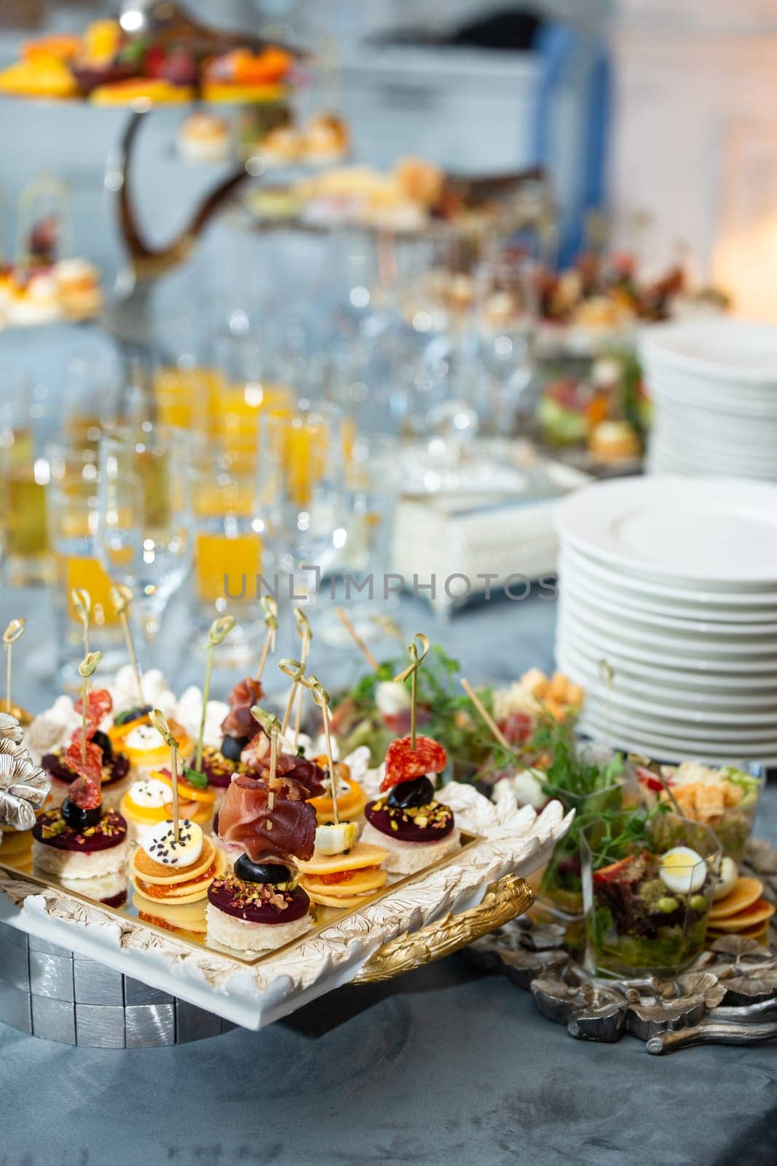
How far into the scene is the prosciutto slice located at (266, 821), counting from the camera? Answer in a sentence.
From the viewpoint of this photo, the prosciutto slice located at (266, 821) is 3.3 feet away.
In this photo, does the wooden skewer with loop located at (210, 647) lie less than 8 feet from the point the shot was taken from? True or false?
true
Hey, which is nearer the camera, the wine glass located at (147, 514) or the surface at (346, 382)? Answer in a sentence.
Out of the wine glass located at (147, 514) and the surface at (346, 382), closest to the camera is the wine glass located at (147, 514).
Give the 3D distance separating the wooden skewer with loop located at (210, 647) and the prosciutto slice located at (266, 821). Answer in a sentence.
As the crow flies, the wooden skewer with loop located at (210, 647) to the prosciutto slice located at (266, 821) is 0.3 feet.
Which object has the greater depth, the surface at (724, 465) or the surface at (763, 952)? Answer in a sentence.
When the surface at (724, 465) and the surface at (763, 952) are compared by camera distance, the farther is the surface at (724, 465).
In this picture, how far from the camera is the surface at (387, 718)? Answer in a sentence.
The surface at (387, 718) sits 4.0 feet from the camera.
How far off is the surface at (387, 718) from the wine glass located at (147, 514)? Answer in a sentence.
The distance separating the wine glass located at (147, 514) and the surface at (387, 718) is roughly 0.9 feet.
